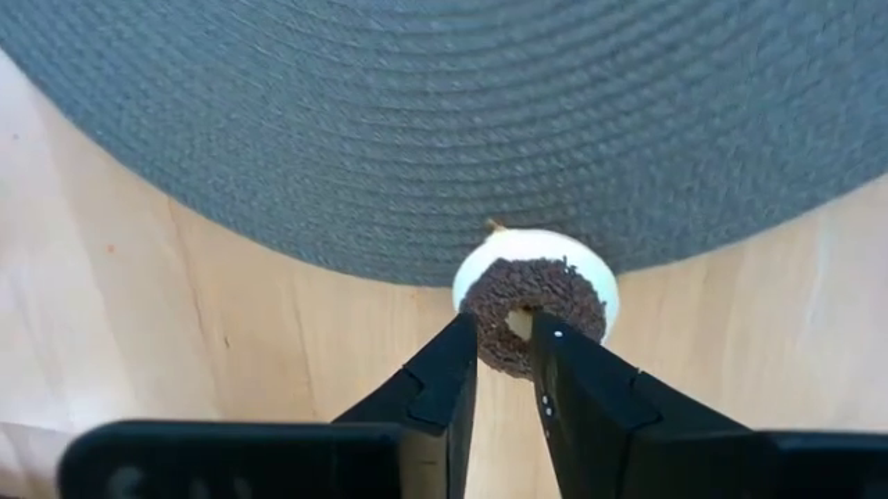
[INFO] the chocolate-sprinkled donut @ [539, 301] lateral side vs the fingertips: right
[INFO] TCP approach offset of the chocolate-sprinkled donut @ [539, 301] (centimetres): 2.1
